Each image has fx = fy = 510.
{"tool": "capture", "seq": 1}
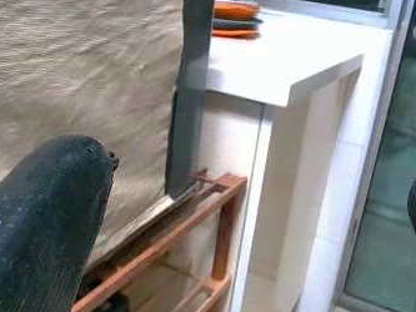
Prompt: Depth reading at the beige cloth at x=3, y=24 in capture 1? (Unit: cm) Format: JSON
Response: {"answer_cm": 31.5}

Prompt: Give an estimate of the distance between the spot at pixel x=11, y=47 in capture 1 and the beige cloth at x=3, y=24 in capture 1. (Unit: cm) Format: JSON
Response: {"answer_cm": 1.6}

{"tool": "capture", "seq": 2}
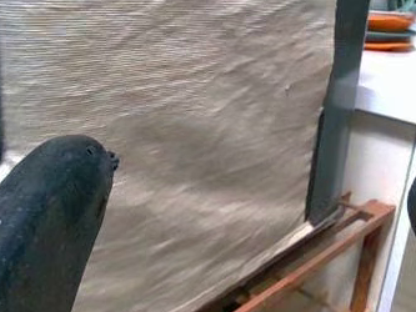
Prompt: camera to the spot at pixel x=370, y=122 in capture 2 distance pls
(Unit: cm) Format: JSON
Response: {"answer_cm": 65.5}

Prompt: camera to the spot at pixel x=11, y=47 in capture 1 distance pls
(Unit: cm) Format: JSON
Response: {"answer_cm": 32.5}

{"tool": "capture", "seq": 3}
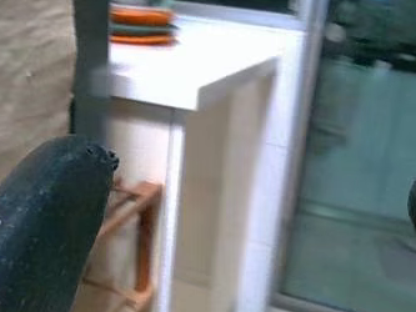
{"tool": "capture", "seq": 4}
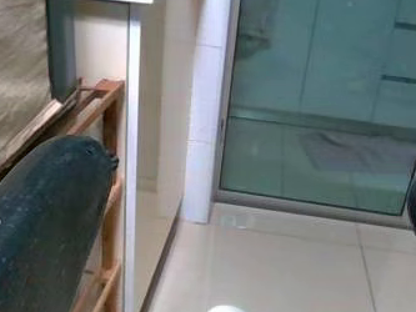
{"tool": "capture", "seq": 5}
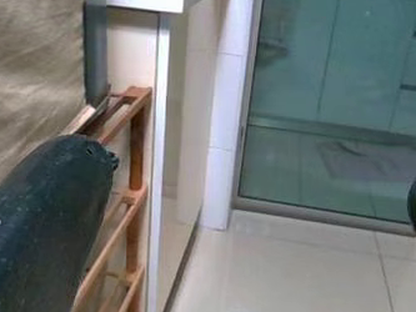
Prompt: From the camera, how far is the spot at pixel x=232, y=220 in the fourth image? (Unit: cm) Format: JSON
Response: {"answer_cm": 139.0}

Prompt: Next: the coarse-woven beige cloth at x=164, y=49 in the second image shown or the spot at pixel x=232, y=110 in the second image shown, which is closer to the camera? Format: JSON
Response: {"answer": "coarse-woven beige cloth at x=164, y=49 in the second image shown"}

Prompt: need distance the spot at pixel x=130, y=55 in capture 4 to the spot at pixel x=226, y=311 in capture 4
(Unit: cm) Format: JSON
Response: {"answer_cm": 63.5}

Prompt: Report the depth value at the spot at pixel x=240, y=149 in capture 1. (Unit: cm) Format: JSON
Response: {"answer_cm": 75.1}

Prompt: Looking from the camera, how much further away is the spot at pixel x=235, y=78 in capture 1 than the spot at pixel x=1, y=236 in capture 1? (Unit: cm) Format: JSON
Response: {"answer_cm": 64.2}

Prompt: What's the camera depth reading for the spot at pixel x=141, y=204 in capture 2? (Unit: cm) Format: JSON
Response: {"answer_cm": 34.0}

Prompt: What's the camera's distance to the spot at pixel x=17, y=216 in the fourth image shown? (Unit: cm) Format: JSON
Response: {"answer_cm": 6.9}

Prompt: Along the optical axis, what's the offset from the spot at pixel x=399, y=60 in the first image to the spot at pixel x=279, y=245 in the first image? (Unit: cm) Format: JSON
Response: {"answer_cm": -14.1}

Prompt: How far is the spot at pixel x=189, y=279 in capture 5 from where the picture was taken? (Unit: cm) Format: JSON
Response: {"answer_cm": 122.3}

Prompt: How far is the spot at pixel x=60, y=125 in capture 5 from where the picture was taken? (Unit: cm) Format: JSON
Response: {"answer_cm": 50.5}

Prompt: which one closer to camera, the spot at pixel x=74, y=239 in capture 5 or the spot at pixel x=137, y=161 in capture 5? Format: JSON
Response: {"answer": "spot at pixel x=74, y=239 in capture 5"}

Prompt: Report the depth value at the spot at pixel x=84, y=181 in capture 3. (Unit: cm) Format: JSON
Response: {"answer_cm": 8.9}

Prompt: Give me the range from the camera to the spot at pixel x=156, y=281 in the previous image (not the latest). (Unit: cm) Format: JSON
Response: {"answer_cm": 116.6}

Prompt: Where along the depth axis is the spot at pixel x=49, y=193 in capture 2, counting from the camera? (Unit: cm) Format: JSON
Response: {"answer_cm": 7.5}

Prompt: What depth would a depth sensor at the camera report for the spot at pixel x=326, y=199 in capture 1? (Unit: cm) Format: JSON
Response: {"answer_cm": 110.8}

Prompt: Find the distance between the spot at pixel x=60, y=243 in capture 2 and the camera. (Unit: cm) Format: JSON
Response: {"answer_cm": 7.7}

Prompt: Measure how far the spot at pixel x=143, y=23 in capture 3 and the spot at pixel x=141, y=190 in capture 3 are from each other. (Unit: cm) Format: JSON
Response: {"answer_cm": 38.5}

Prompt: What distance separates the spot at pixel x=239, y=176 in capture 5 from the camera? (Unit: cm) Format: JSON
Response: {"answer_cm": 140.2}

